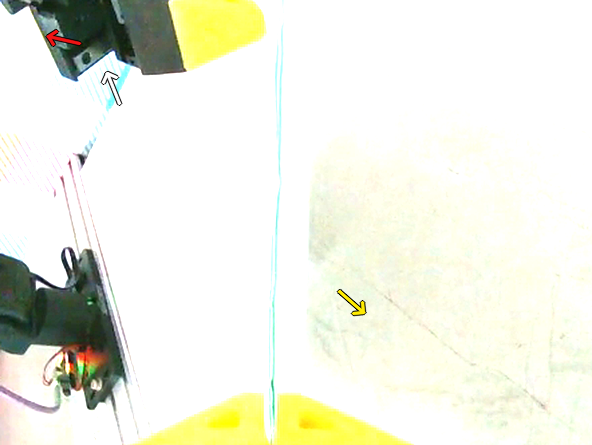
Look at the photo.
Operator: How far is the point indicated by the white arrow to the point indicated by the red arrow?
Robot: Looks like 54.7 centimetres.
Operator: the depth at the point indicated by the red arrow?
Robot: I'd estimate 23.8 centimetres.
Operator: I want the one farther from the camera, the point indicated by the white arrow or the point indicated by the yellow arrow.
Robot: The point indicated by the white arrow, I'd say.
